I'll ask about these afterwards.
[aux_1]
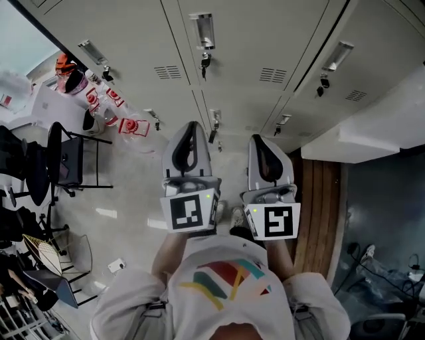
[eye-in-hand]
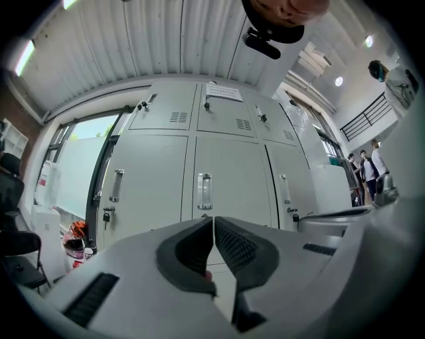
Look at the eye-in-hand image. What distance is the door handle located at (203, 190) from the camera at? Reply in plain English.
The camera is separated from the door handle located at (203, 190) by 29 centimetres.
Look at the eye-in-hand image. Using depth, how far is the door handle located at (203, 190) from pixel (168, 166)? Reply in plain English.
Measured in 3D, the distance from the door handle located at (203, 190) to pixel (168, 166) is 13 centimetres.
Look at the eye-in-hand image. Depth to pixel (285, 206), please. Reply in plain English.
Pixel (285, 206) appears at a camera distance of 30 centimetres.
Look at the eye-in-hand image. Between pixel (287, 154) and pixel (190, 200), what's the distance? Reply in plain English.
The direct distance between pixel (287, 154) and pixel (190, 200) works out to 46 centimetres.
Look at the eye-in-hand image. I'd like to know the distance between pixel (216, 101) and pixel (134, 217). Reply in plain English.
From pixel (216, 101) to pixel (134, 217) it is 59 centimetres.
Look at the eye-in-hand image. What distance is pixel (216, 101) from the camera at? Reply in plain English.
As far as I can tell, pixel (216, 101) is 45 centimetres from the camera.
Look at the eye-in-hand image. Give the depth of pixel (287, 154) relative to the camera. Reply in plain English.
As far as I can tell, pixel (287, 154) is 40 centimetres from the camera.
